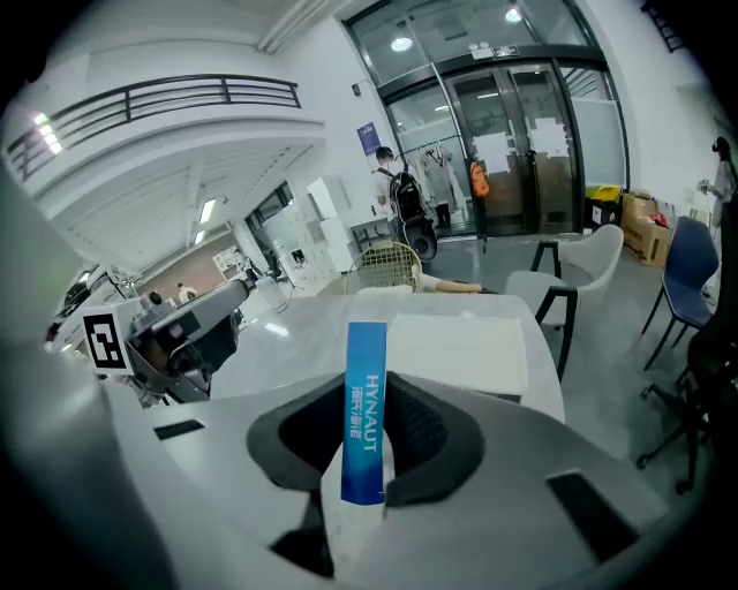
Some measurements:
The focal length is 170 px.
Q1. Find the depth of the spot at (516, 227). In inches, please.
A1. Roughly 88in.

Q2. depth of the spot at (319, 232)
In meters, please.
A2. It's roughly 3.19m from the lens.

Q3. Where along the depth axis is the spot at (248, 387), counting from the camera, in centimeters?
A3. I'd estimate 44cm.

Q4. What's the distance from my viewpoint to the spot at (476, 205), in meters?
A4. Its depth is about 2.35m.

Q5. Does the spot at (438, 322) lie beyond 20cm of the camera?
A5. Yep

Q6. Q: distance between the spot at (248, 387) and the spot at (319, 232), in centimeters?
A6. Around 314cm, point to point.

